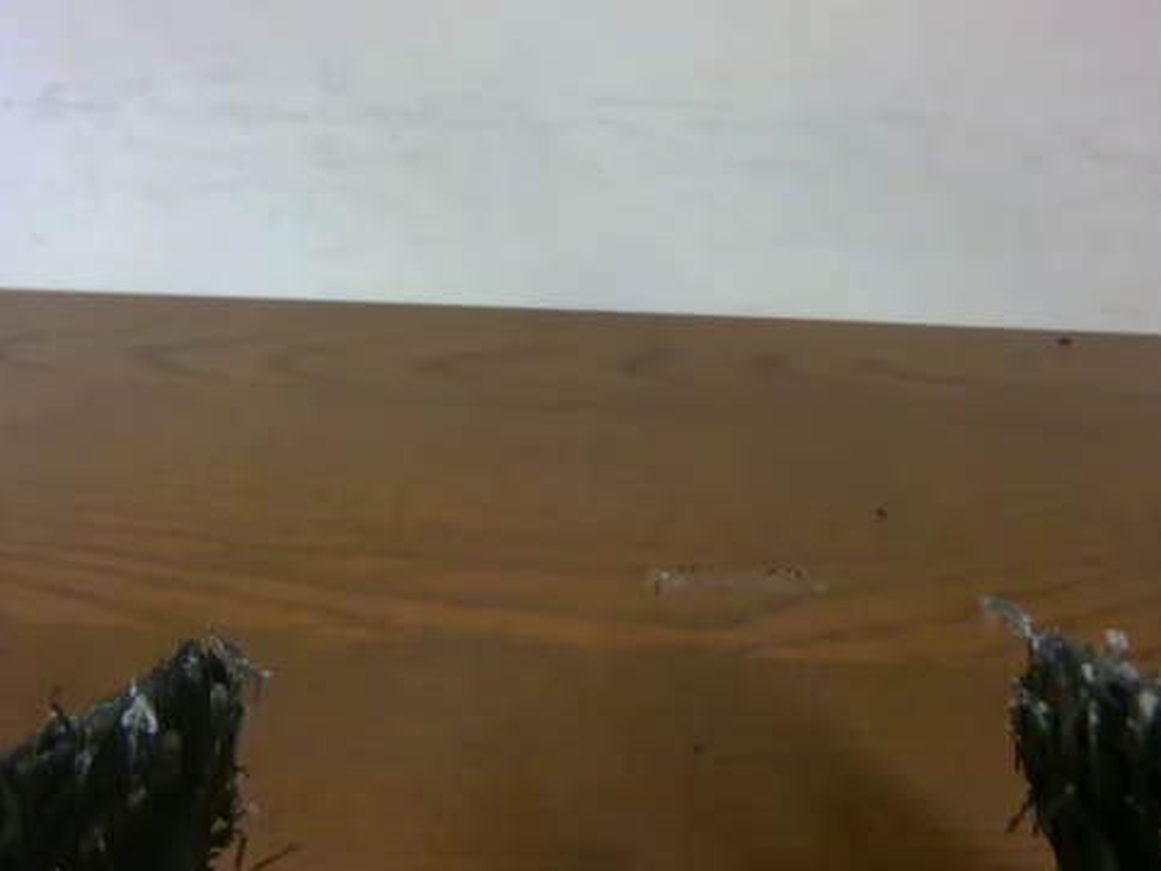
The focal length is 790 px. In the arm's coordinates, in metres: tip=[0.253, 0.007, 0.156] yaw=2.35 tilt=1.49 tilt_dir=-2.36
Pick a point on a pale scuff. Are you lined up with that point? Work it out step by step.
Pale scuff: at (738, 581)
Going straight down, the gripper lands: below the picture
Offset right in the picture ~ 0.059 m
Offset up in the picture ~ 0.215 m
Picture right, in the arm's axes = (cos(yaw), sin(yaw)) = (cos(2.35), sin(2.35)) = (-0.703, 0.711)
Picture up, in the arm's axes = (-sin(yaw), cos(yaw)) = (-0.711, -0.703)
Move = offset right * picture right + offset up * picture up = 0.059 * (-0.703, 0.711) + 0.215 * (-0.711, -0.703) = (-0.194, -0.109) m
New position = tip + move = (0.253, 0.007) + (-0.194, -0.109) = (0.059, -0.102) m
Distance to move = sqrt((-0.194)**2 + (-0.109)**2) = 0.223 m
Lined up (within 0.02 m)? 0.223 >= 0.02, so no
